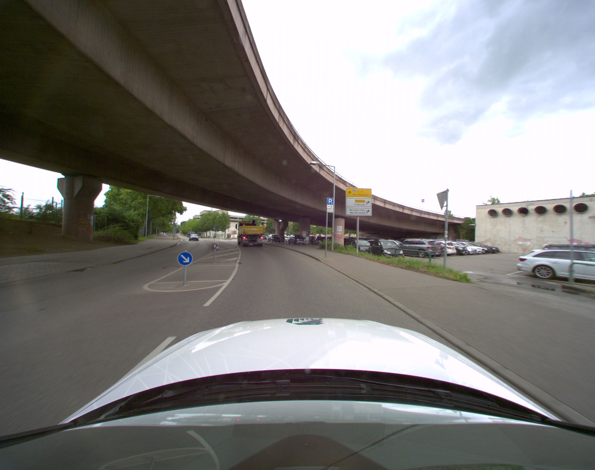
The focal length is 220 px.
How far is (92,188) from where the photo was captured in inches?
806

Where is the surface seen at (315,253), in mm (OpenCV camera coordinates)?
(974, 1412, 16288)

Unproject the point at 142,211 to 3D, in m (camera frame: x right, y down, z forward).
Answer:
(-29.39, -4.11, 41.03)

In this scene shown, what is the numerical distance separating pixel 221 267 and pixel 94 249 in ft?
47.6

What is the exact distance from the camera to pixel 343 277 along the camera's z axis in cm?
778

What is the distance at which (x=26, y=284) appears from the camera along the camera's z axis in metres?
7.01

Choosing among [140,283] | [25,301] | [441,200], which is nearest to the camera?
[25,301]

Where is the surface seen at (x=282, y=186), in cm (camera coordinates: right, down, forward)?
(-202, -490, 2362)

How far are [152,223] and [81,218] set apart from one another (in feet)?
146

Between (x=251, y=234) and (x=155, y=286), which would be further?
(x=251, y=234)

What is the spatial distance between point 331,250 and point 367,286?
13.4 meters

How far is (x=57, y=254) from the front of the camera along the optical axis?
44.9 feet

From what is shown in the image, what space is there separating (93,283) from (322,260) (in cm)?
940

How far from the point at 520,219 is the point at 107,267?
4187 centimetres

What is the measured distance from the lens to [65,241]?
1879cm

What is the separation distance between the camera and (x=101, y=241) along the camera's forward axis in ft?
75.5

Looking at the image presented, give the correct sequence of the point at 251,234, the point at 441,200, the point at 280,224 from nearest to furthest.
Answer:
the point at 441,200 → the point at 251,234 → the point at 280,224

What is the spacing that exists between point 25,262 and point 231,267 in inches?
384

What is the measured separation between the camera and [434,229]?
52061 millimetres

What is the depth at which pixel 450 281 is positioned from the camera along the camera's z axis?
6.51 m

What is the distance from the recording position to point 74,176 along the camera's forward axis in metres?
21.3

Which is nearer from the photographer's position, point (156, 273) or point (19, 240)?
point (156, 273)

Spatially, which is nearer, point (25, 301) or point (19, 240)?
point (25, 301)
